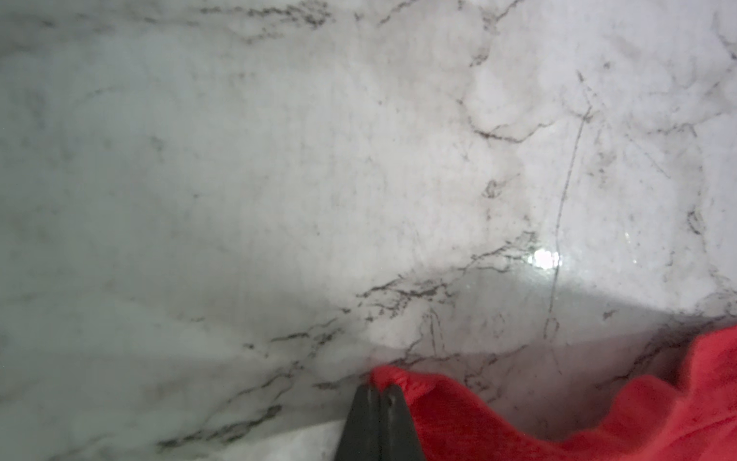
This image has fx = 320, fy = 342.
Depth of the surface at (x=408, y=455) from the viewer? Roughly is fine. 7 cm
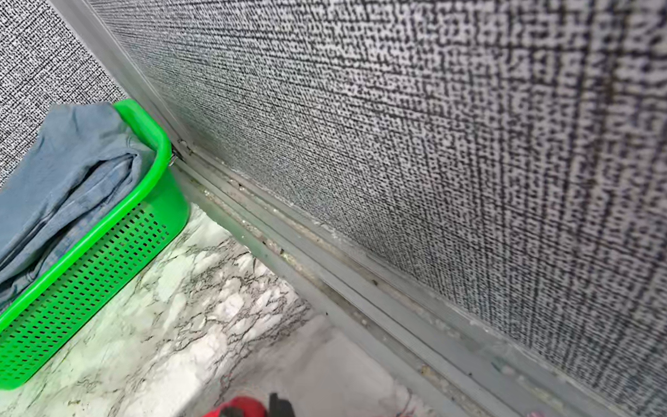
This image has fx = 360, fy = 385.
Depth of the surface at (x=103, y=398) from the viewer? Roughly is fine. 31 cm
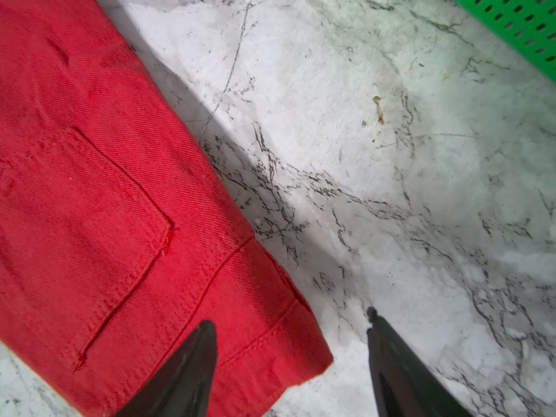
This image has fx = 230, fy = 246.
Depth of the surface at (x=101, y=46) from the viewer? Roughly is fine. 16 cm
